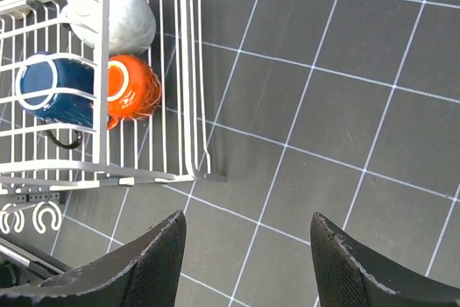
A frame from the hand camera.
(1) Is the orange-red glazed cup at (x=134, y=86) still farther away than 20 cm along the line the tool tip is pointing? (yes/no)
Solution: yes
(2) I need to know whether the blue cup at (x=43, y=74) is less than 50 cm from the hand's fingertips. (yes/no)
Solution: yes
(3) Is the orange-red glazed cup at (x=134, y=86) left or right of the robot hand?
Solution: left
